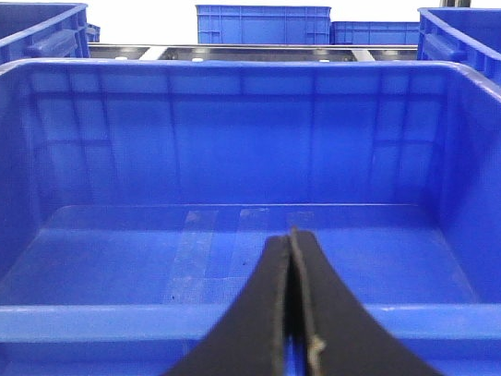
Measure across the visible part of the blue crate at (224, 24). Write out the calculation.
True span ~ 36.7 cm
Opposite edges: (197, 24), (329, 26)
Apparent span = sqrt((329 - 197)**2 + (26 - 24)**2) = 132 px
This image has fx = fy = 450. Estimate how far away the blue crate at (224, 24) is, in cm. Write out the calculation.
Depth = focal length * true span / apparent span = 450 * 36.7 / 132 = 125.1 cm
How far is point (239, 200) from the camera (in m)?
0.477
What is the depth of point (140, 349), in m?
0.165
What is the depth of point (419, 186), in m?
0.469
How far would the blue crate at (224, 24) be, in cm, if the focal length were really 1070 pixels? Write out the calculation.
Depth = focal length * true span / apparent span = 1070 * 36.7 / 132 = 297.5 cm
